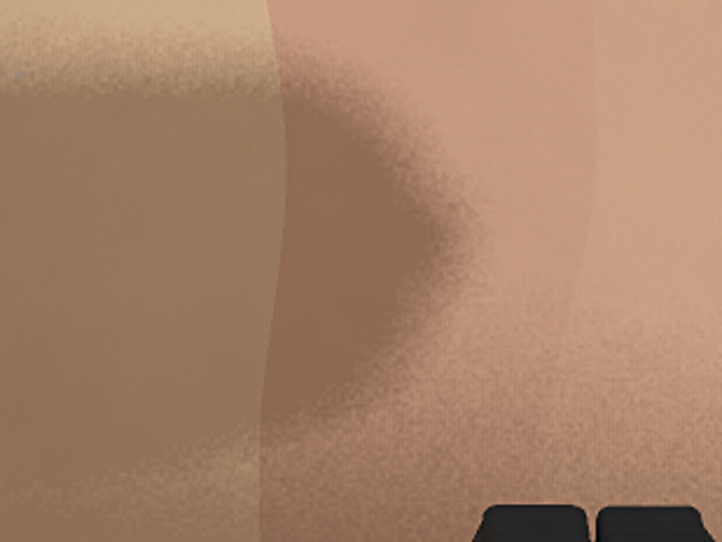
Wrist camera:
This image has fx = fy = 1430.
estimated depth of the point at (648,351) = 0.228 meters
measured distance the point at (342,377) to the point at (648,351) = 0.049 meters
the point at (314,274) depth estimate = 0.226 meters
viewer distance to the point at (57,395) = 0.235 meters
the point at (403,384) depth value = 0.232 meters
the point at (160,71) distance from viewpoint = 0.217 meters
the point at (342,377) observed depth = 0.232 meters
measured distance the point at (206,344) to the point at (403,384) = 0.032 meters
